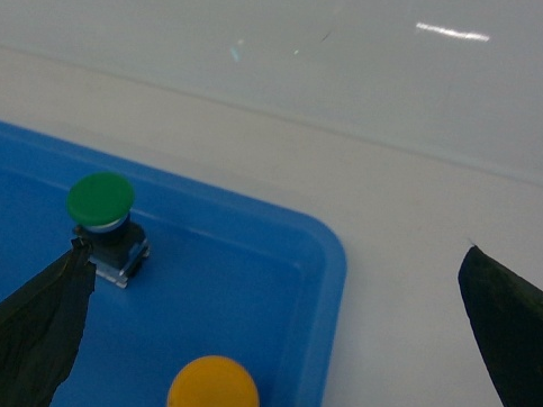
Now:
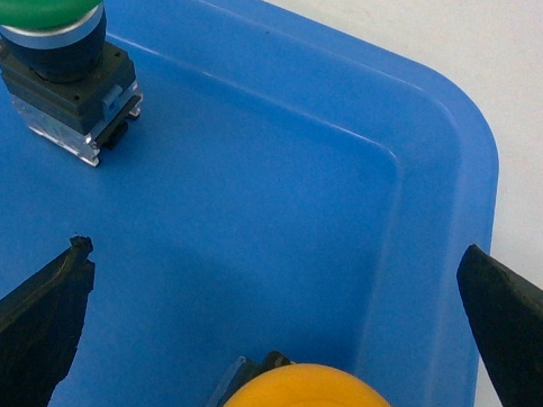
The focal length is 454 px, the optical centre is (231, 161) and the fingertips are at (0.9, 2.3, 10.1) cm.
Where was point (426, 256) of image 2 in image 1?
[308, 322]
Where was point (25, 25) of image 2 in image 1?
[94, 224]
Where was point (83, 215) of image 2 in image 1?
[117, 315]
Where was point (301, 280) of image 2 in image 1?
[243, 344]
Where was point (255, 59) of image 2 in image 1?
[214, 218]
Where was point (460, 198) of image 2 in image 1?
[324, 287]
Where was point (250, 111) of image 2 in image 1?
[213, 248]
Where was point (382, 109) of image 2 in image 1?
[286, 241]
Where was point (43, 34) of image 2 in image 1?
[101, 226]
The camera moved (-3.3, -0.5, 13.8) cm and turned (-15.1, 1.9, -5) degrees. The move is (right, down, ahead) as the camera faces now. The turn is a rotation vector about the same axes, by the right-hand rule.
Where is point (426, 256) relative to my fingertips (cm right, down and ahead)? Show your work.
In image 1: (308, 322)
Lens distortion: small
Without the rotation = (308, 322) rotated by (15.1, -1.9, 5) degrees = (280, 201)
Disparity in x = 280 − 426 = -146 px
Pixels from centre = 280 − 231 = 49 px
Depth = (focal length × move right − pixels from centre × move ahead) / disparity = (454 × (-3.3) − 49 × 13.8) / (-146) = (-1498.2 − 676.2) / (-146) = -2174.4 / (-146) = 14.9 cm
Right of the camera = (x − centre x) × depth / focal length = (426 − 231) × 14.9 / 454 = 6.4 cm
Down from the camera = (y − centre y) × depth / focal length = (256 − 161) × 14.9 / 454 = 3.1 cm
From the fingertips = (right, down, depth) − fingertips = (6.4, 3.1, 14.9) − (0.9, 2.3, 10.1) = (5.5, 0.8, 4.8) cm
Is that point where the fingertips would close? no
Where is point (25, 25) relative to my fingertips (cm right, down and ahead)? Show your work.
In image 1: (94, 224)
Lens distortion: small
Without the rotation = (94, 224) rotated by (15.1, -1.9, 5) degrees = (77, 91)
Disparity in y = 91 − 25 = 66 px
Pixels from centre = 91 − 161 = -70 px
Depth = (focal length × move down − pixels from centre × move ahead) / disparity = (454 × (-0.5) − (-70) × 13.8) / 66 = (-227 − (-966)) / 66 = 739 / 66 = 11.2 cm
Right of the camera = (x − centre x) × depth / focal length = (25 − 231) × 11.2 / 454 = -5.1 cm
Down from the camera = (y − centre y) × depth / focal length = (25 − 161) × 11.2 / 454 = -3.4 cm
From the fingertips = (right, down, depth) − fingertips = (-5.1, -3.4, 11.2) − (0.9, 2.3, 10.1) = (-6.0, -5.7, 1.1) cm
Is that point where the fingertips would close? no
